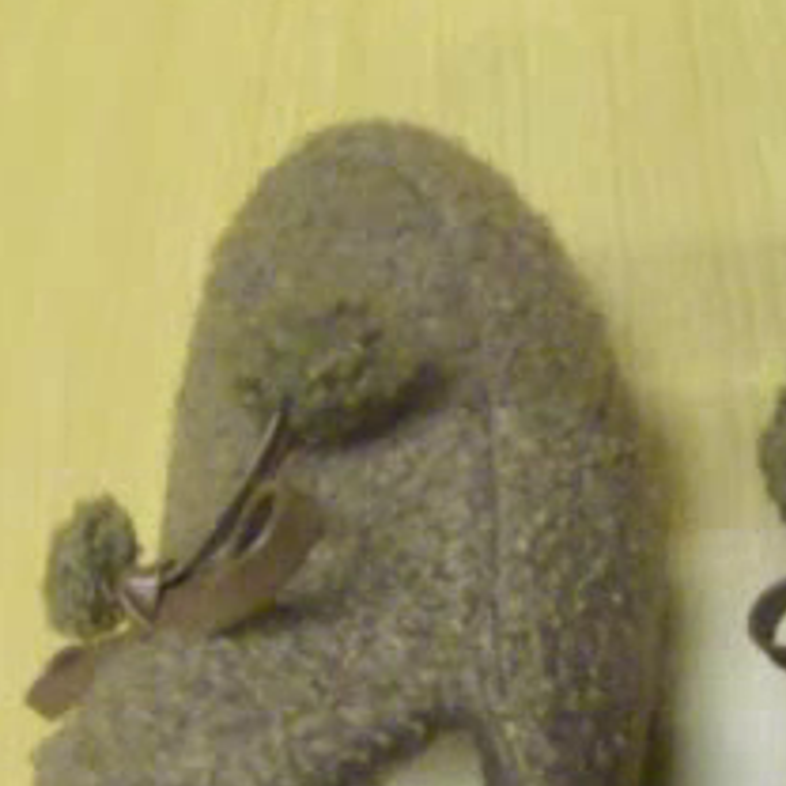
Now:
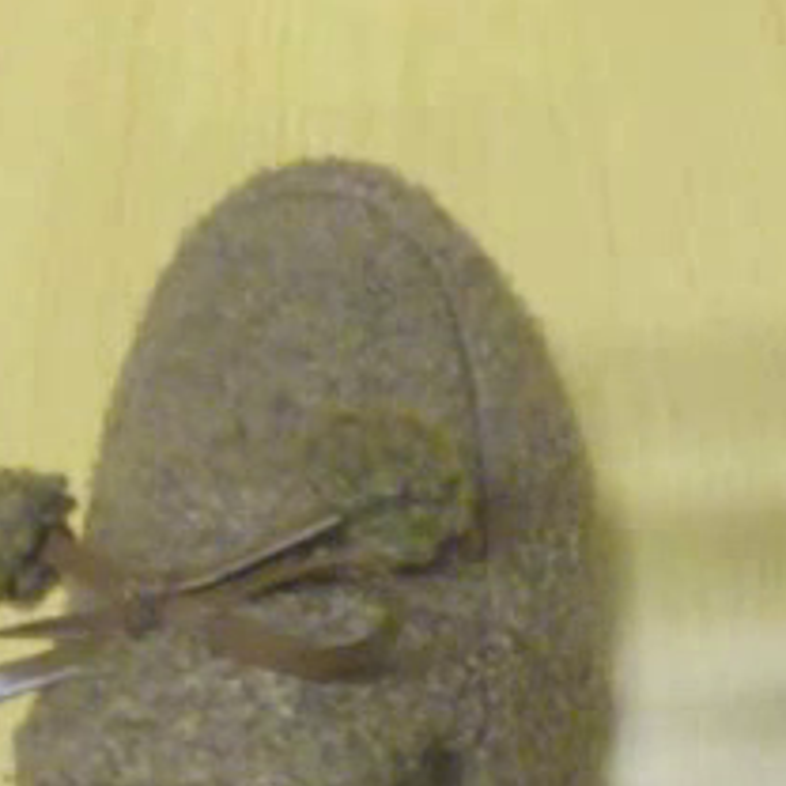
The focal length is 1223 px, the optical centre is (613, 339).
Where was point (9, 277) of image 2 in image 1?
[606, 166]
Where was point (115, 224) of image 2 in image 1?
[728, 110]
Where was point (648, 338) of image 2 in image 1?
out of view
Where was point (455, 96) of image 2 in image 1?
out of view
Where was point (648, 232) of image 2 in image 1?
out of view
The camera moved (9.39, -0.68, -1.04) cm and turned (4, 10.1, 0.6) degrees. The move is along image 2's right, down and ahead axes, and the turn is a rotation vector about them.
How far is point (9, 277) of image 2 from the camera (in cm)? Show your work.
In image 1: (606, 166)
Lens distortion: too large to triangulate
Depth by eye ≈ 25.8 cm
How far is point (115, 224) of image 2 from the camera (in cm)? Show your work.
In image 1: (728, 110)
Lens distortion: too large to triangulate
Depth by eye ≈ 26.5 cm
